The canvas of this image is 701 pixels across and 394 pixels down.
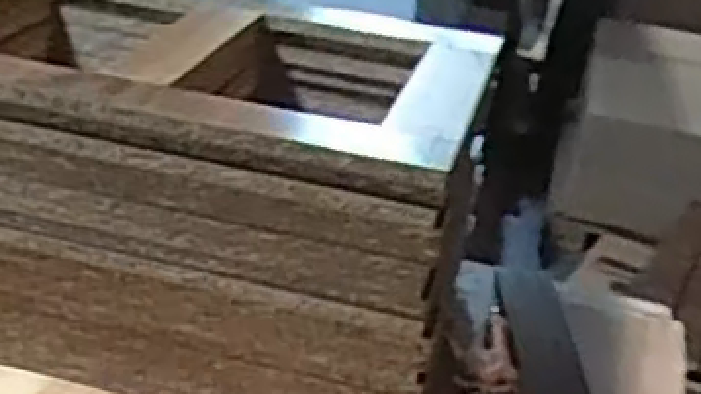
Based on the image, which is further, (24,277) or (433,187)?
(24,277)

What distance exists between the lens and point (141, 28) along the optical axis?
114.8cm

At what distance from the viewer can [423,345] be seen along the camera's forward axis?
2.783ft

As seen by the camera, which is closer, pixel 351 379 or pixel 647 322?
pixel 351 379

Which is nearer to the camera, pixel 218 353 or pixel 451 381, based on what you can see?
pixel 218 353

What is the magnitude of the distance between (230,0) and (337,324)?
0.424 meters

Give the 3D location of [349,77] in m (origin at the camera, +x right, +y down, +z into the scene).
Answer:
(-0.002, -0.121, 1.128)

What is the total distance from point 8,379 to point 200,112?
12.22 inches

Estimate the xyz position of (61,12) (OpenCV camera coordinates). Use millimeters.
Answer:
(-300, -192, 1134)

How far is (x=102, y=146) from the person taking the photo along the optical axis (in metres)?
0.827

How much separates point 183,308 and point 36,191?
0.495 ft

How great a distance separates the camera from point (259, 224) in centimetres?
83.4

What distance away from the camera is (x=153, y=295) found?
34.52 inches

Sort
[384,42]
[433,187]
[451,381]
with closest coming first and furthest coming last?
[433,187] < [451,381] < [384,42]

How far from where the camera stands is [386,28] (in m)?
1.110

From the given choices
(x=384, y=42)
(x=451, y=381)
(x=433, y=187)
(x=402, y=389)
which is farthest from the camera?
(x=384, y=42)

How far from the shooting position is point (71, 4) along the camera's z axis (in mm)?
1140

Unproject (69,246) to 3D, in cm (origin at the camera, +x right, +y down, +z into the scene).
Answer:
(-22.9, 3.9, 87.8)

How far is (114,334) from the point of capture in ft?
2.945

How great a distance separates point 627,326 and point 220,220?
0.540 m

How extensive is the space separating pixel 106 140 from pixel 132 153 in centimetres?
2.2

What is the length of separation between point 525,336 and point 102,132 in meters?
0.497

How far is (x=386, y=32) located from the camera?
1113 millimetres
